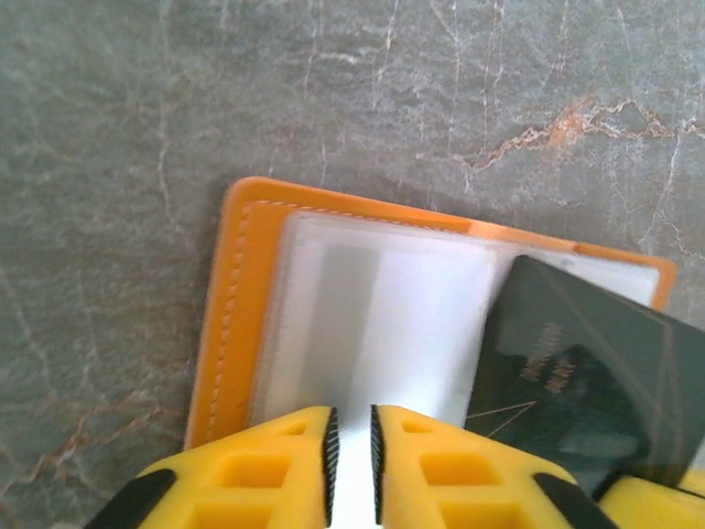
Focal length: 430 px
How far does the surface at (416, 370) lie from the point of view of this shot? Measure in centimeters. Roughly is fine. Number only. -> 10
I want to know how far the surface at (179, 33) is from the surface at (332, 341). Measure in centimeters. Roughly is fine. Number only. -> 6
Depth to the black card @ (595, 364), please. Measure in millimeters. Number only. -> 99
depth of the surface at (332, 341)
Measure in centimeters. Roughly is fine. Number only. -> 9
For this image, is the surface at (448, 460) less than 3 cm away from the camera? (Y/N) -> N.
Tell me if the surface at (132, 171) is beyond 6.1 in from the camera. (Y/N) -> N.
